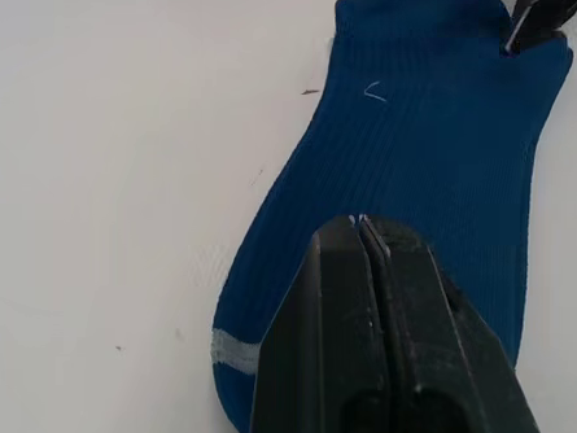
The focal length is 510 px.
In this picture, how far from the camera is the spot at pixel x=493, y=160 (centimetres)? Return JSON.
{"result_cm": 15.6}
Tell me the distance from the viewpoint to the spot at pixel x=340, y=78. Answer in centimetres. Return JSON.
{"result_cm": 19.1}
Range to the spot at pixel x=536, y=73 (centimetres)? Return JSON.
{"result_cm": 17.9}
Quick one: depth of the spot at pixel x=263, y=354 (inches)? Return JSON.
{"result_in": 2.7}
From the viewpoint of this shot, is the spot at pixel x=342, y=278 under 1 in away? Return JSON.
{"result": false}
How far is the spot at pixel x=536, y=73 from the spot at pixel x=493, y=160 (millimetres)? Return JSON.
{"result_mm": 49}
